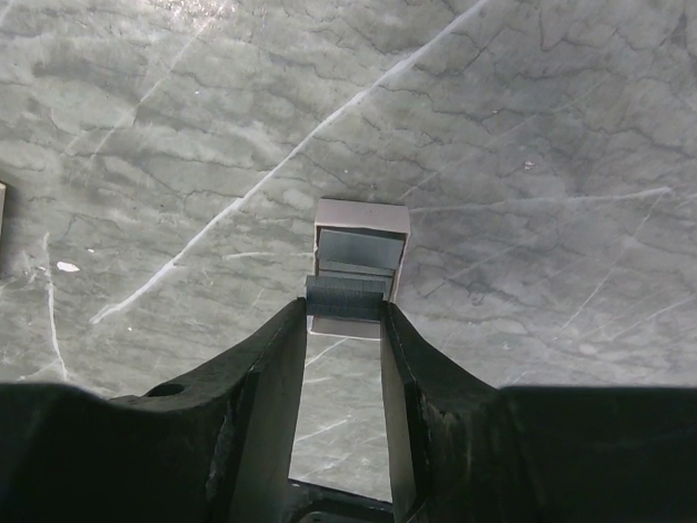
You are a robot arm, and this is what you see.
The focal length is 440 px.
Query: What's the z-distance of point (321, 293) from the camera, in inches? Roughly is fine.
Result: 6 in
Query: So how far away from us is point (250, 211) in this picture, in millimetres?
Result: 149 mm
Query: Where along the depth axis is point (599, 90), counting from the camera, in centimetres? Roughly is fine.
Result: 12 cm
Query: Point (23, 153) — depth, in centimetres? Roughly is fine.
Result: 14 cm
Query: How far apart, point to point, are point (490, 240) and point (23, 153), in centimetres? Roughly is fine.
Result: 16 cm
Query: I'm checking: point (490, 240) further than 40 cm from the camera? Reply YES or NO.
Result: NO
